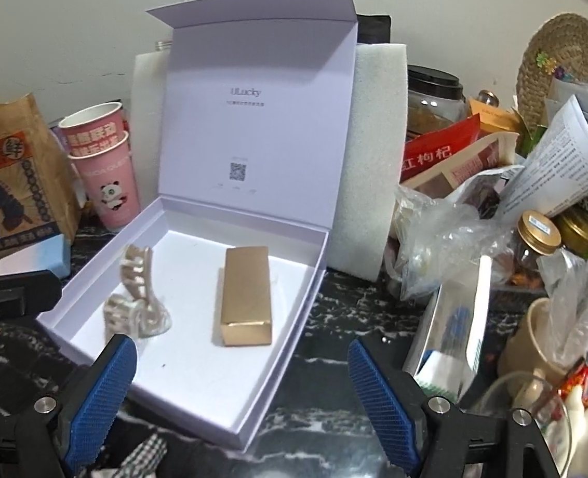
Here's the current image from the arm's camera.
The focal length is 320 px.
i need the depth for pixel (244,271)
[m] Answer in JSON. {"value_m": 0.314}
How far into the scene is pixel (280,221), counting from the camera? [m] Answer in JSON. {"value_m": 0.351}
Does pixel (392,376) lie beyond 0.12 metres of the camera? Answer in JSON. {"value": false}
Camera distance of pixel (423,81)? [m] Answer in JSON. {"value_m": 0.400}
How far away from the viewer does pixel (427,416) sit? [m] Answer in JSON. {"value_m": 0.072}
